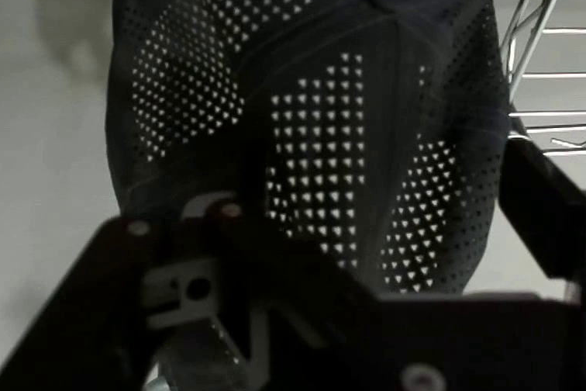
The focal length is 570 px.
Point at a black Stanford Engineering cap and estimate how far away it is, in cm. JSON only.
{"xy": [308, 87], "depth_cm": 15.4}
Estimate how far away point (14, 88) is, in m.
0.952
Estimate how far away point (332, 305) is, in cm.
8.6
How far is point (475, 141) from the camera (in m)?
0.198
